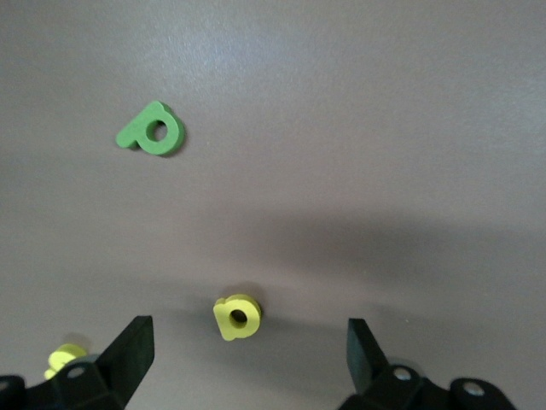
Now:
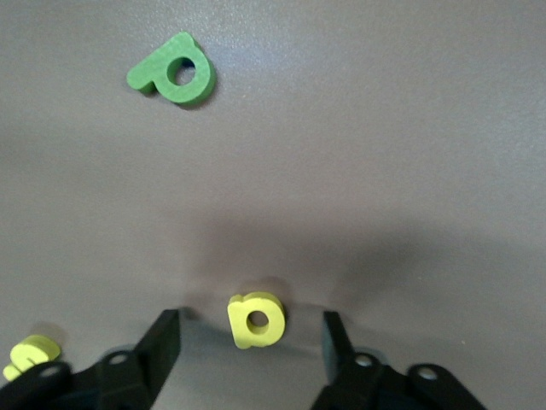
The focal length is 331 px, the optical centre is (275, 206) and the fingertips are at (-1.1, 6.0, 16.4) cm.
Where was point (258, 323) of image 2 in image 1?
[239, 319]
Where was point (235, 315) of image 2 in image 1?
[220, 314]
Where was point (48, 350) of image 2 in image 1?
[76, 354]
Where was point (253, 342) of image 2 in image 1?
[237, 335]
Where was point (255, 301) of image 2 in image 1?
[234, 302]
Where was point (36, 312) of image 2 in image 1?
[64, 326]
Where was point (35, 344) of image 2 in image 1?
[67, 351]
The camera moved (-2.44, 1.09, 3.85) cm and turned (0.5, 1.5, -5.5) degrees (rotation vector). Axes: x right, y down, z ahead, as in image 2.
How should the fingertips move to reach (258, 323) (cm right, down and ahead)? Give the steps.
Match in image 1: (239, 319)
Lens distortion: small
Without the rotation = (239, 319) rotated by (-0.5, -1.5, 5.5) degrees = (219, 318)
Disparity in x = 219 - 258 = -39 px
Pixels from centre = 219 - 275 = -56 px
Depth = (focal length * move right - pixels from centre * move ahead) / disparity = (331 * (-2.44) - (-56) * 3.85) / (-39) = (-807.64 - (-215.6)) / (-39) = -592.04 / (-39) = 15.2 cm
Right of the camera = (x - centre x) * depth / focal length = (258 - 275) * 15.2 / 331 = -0.8 cm
Down from the camera = (y - centre y) * depth / focal length = (323 - 206) * 15.2 / 331 = 5.4 cm
Offset = (right, down, depth) - fingertips = (-0.8, 5.4, 15.2) - (-1.1, 6.0, 16.4) = (0.3, -0.6, -1.2) cm
Would closing now pinch that exact spot? yes
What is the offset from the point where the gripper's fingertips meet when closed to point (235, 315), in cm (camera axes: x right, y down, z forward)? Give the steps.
Match in image 1: (220, 314)
Lens distortion: small
Without the rotation = (220, 314) rotated by (-0.5, -1.5, 5.5) degrees = (201, 312)
Disparity in x = 201 - 235 = -34 px
Pixels from centre = 201 - 275 = -74 px
Depth = (focal length * move right - pixels from centre * move ahead) / disparity = (331 * (-2.44) - (-74) * 3.85) / (-34) = (-807.64 - (-284.9)) / (-34) = -522.74 / (-34) = 15.4 cm
Right of the camera = (x - centre x) * depth / focal length = (235 - 275) * 15.4 / 331 = -1.9 cm
Down from the camera = (y - centre y) * depth / focal length = (315 - 206) * 15.4 / 331 = 5.1 cm
Offset = (right, down, depth) - fingertips = (-1.9, 5.1, 15.4) - (-1.1, 6.0, 16.4) = (-0.8, -0.9, -1.0) cm
Would closing now pinch that exact spot? yes
